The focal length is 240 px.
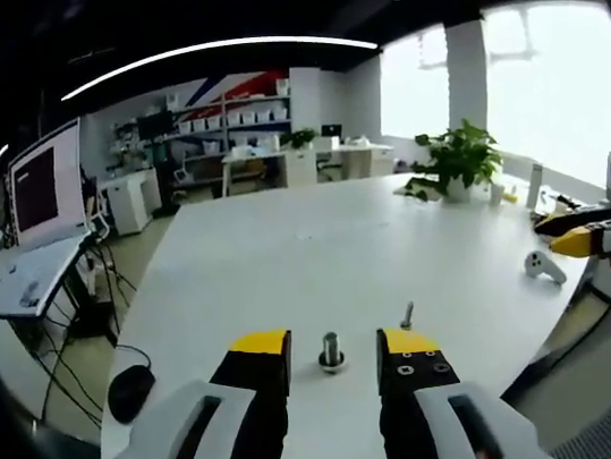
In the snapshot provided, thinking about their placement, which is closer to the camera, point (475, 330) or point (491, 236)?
point (475, 330)

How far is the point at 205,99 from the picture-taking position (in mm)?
4881

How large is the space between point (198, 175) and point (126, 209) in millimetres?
2561

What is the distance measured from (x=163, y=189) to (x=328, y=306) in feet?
14.70

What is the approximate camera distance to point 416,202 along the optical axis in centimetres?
91.8

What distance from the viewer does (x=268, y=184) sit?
14.443ft

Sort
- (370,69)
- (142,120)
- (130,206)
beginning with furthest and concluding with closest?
(370,69), (142,120), (130,206)

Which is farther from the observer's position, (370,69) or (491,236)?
(370,69)

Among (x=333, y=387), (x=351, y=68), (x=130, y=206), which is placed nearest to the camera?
(x=333, y=387)

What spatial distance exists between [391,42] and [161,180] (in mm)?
5020

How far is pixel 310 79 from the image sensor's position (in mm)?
5177

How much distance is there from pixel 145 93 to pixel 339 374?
21.736 ft

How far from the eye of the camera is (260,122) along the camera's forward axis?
5249 millimetres

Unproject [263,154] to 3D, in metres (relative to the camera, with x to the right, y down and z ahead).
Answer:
(-0.581, -1.005, 3.119)

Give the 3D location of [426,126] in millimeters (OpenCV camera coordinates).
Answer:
(1853, -1610, 3139)

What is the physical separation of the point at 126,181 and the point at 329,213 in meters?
3.20

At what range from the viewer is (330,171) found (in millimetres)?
4766

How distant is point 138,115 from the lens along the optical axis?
4320mm

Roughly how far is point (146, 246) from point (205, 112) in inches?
149.80

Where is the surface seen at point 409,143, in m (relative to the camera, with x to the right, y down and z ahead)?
(1.746, -1.468, 3.614)

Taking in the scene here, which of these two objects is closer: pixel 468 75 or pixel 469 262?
pixel 469 262

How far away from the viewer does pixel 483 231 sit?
0.62 metres

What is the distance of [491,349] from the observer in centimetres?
25.8
